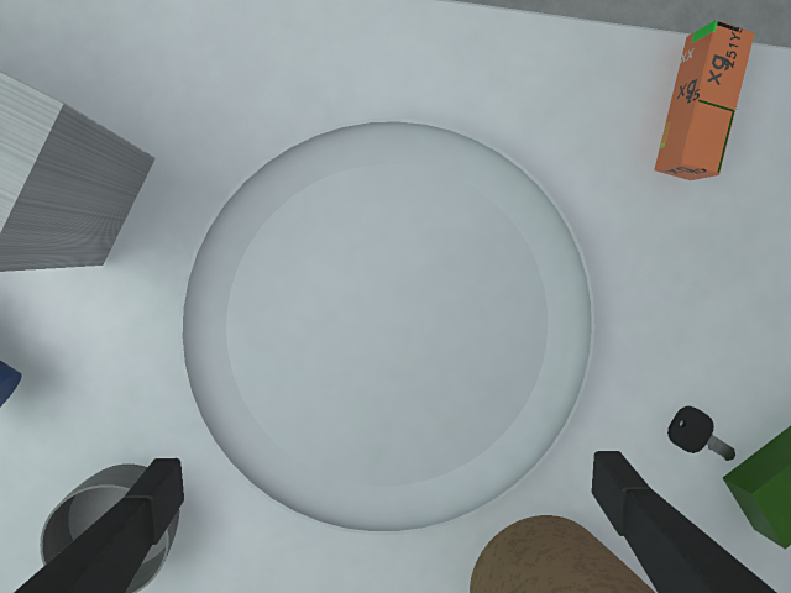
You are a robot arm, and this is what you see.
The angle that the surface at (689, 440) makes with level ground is 0°.
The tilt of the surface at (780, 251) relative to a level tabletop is 0°.
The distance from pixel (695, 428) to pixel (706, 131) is 163 mm.
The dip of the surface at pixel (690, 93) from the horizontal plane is 90°.
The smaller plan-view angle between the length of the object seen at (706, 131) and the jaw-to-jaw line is 77°.
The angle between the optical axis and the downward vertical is 9°.
